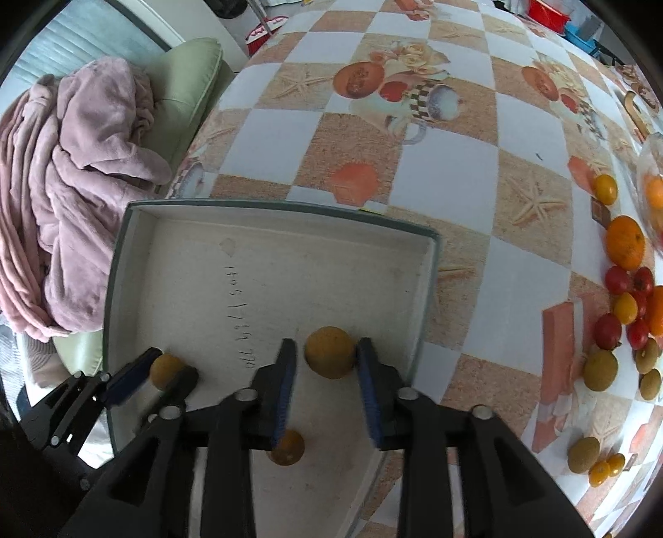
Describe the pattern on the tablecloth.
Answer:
Checkered squares with starfish and cup prints
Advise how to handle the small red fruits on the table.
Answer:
Grip them gently so that they don't get crushed or bruised.
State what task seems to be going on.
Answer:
A robot gripper seems to be moving small round fruits into or out of a tray.
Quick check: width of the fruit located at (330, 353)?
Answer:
2.3 cm
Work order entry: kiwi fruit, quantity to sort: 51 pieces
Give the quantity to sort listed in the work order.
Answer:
51 pieces
